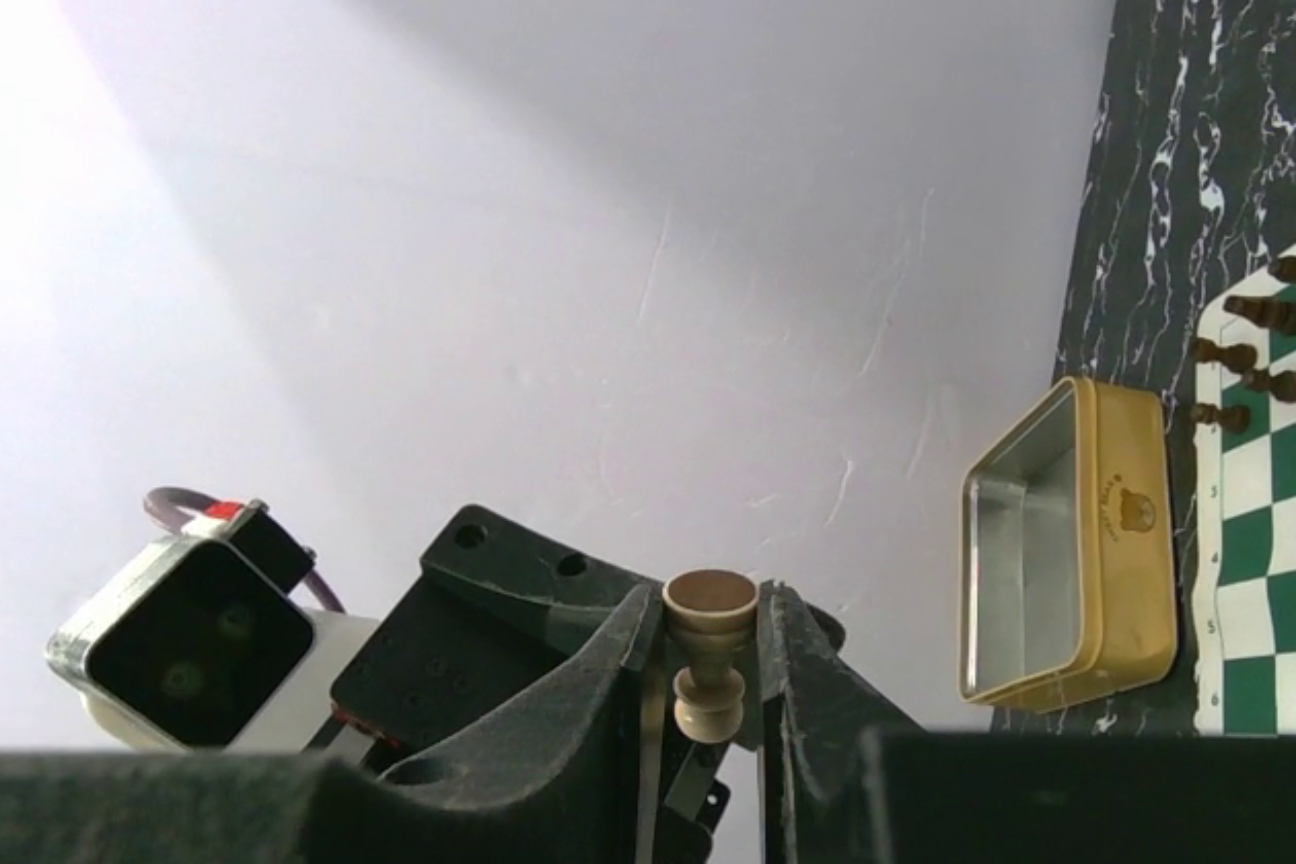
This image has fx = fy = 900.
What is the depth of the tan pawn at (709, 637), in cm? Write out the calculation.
Real size ~ 3.0 cm
Edge pixels: (709, 570), (709, 743)
Size in the image = 743 - 570 = 173 px
Distance from the camera = focal length * real size / size in the image = 900 * 3.0 / 173 = 15.6 cm
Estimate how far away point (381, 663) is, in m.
0.23
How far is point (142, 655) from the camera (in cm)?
20.5
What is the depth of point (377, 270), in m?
0.69
